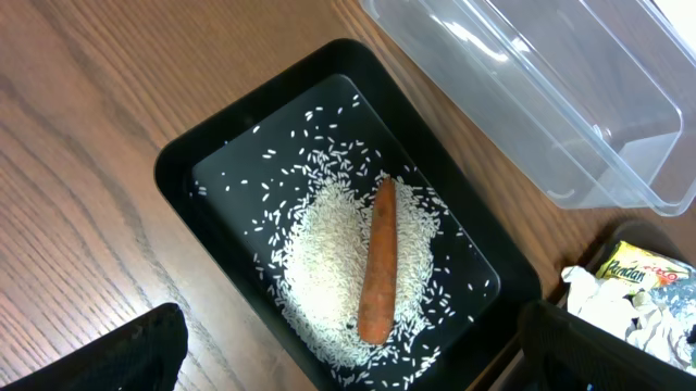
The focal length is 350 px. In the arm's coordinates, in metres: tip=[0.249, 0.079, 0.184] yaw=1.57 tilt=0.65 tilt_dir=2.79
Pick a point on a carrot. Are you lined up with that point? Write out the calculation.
Carrot: at (377, 297)
Spot straight below the gripper: (287, 272)
Error right in the image ≈ 0.065 m
Error up in the image ≈ -0.016 m
Image right, in the arm's axes = (cos(yaw), sin(yaw)) = (cos(1.57), sin(1.57)) = (0.001, 1.000)
Image up, in the arm's axes = (-sin(yaw), cos(yaw)) = (-1.000, 0.001)
Move = error right · image right + error up · image up = 0.065 · (0.001, 1.000) + (-0.016) · (-1.000, 0.001) = (0.016, 0.065) m
Goal = tip + move = (0.249, 0.079) + (0.016, 0.065) = (0.265, 0.144) m
Length of the move = √(0.016² + 0.065²) = 0.067 m
Lined up (within 0.02 m)? 0.067 ≥ 0.02, so no
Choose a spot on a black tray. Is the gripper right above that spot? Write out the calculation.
Black tray: at (339, 77)
Spot straight below the gripper: (287, 272)
Error right in the image ≈ 0.038 m
Error up in the image ≈ 0.166 m
Image right, in the arm's axes = (cos(yaw), sin(yaw)) = (cos(1.57), sin(1.57)) = (0.001, 1.000)
Image up, in the arm's axes = (-sin(yaw), cos(yaw)) = (-1.000, 0.001)
Move = error right · image right + error up · image up = 0.038 · (0.001, 1.000) + 0.166 · (-1.000, 0.001) = (-0.166, 0.038) m
Goal = tip + move = (0.249, 0.079) + (-0.166, 0.038) = (0.083, 0.117) m
Length of the move = √((-0.166)² + 0.038²) = 0.170 m
Lined up (within 0.02 m)? 0.170 ≥ 0.02, so no
